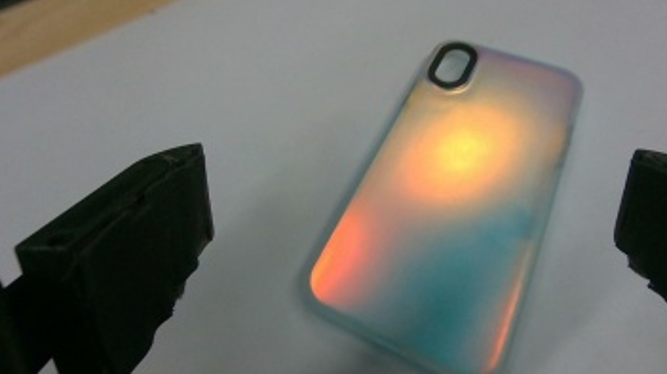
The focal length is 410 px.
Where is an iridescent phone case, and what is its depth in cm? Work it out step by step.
Position in the image: (453, 204)
Opposite edges: (363, 174), (539, 233)
Size in the image = sqrt((539 - 363)^2 + (233 - 174)^2) = 186 px
Physical size: about 7.5 cm
Depth = focal length * physical size / size in the image = 410 * 7.5 / 186 = 16.5 cm
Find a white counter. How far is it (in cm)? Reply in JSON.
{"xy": [257, 61], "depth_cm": 21.6}
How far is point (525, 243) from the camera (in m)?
0.160
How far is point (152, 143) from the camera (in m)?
0.189
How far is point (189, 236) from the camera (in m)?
0.079
